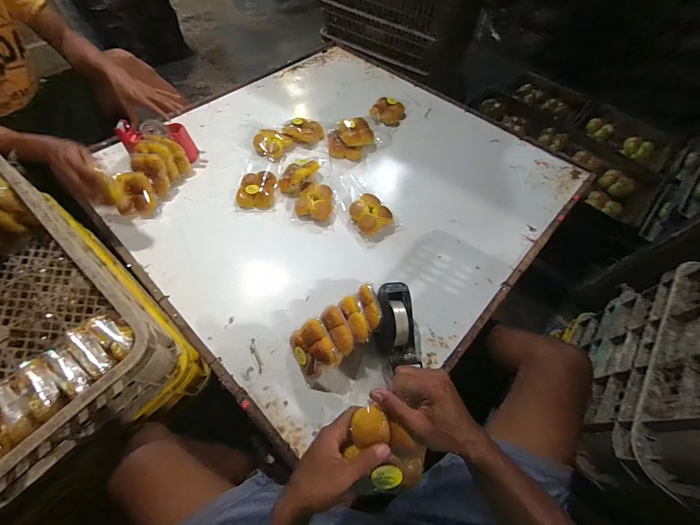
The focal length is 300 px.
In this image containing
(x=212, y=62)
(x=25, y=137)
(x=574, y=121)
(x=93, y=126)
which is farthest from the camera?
(x=212, y=62)

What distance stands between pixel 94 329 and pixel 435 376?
19.48 inches

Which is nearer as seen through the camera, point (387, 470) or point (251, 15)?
point (387, 470)

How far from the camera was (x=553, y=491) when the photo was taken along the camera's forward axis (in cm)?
42.1

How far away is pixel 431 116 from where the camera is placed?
1.08 meters

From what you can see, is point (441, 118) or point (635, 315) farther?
point (441, 118)

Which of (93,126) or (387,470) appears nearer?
(387,470)

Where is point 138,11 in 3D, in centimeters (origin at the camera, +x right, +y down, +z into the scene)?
(-107.4, -127.1, 150.2)

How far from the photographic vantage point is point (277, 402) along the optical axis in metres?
0.62

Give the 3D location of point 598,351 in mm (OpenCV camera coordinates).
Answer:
(496, 177, 592)

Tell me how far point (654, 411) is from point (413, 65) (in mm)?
1363

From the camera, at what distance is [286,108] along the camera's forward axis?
1.14 meters

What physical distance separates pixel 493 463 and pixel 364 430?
0.15 metres

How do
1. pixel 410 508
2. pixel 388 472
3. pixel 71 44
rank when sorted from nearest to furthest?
pixel 388 472
pixel 410 508
pixel 71 44

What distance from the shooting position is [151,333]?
17.64 inches

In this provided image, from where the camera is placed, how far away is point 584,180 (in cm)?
91.5

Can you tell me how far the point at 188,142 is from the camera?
94.3cm

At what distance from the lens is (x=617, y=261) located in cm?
96.4

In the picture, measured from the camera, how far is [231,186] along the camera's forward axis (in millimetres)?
899

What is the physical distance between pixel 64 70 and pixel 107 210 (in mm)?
501

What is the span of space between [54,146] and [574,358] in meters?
1.13

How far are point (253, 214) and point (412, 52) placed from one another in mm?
988

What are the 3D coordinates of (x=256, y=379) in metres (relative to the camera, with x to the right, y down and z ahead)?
(-0.201, 0.254, 0.640)
